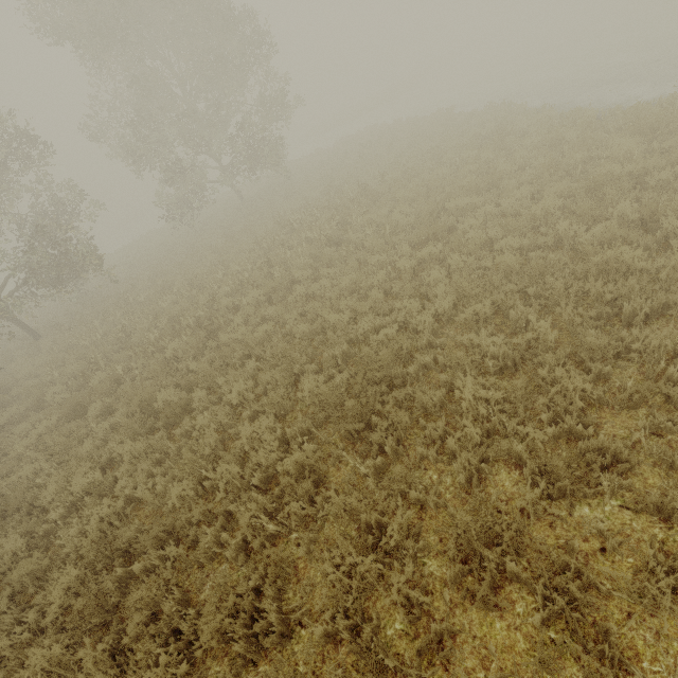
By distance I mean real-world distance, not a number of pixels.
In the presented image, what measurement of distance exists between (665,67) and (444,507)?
64.1 ft

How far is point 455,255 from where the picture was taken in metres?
7.13

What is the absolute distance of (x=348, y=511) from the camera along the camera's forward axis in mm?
4176

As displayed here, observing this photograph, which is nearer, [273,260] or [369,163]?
[273,260]

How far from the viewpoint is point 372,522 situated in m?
3.83

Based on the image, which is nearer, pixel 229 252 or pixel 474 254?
pixel 474 254

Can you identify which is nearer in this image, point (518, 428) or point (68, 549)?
point (518, 428)

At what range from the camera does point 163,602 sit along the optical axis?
396cm

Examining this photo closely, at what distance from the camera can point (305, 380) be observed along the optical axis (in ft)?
19.0

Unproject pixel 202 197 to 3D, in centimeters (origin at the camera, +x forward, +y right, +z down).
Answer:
(2052, -824, -856)

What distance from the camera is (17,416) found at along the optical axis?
10336 mm

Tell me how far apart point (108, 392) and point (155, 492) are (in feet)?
15.9

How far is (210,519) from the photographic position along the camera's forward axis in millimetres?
5086

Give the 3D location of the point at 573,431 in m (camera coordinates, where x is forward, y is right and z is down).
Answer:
(4.01, 2.77, 1.10)

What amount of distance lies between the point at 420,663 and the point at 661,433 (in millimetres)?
3463

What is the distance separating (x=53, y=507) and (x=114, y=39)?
2118cm

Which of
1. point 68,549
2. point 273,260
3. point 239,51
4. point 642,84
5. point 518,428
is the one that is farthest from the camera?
point 239,51

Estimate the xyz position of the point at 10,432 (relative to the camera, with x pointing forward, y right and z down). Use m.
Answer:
(10.08, -9.78, 2.79)

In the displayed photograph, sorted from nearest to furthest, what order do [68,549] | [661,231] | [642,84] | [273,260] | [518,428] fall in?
1. [518,428]
2. [68,549]
3. [661,231]
4. [273,260]
5. [642,84]

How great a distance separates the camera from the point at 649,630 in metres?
2.72

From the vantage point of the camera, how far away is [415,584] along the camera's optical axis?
3445 millimetres
